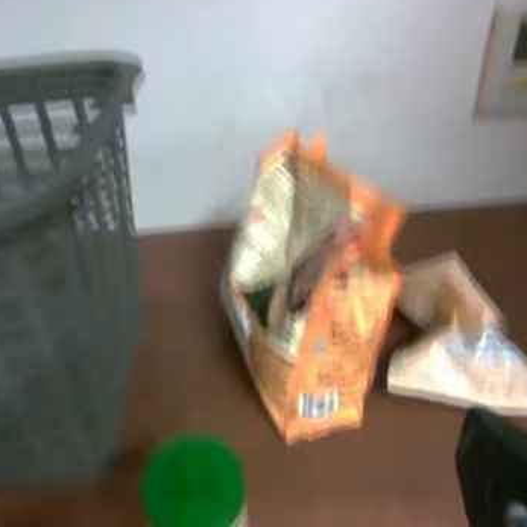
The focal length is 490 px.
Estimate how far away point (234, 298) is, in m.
0.463
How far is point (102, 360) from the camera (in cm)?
36.8
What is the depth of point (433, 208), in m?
0.701
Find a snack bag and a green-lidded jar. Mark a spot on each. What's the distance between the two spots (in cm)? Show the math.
Snack bag: at (310, 283), depth ≈ 37.4 cm
Green-lidded jar: at (192, 474), depth ≈ 31.2 cm
Offset across the image ≈ 14.7 cm
Depth offset = 37.4 - 31.2 = 6.2 cm
Total distance = √(offset across the image² + depth offset²) = √(14.7² + 6.2²) = 16.0 cm
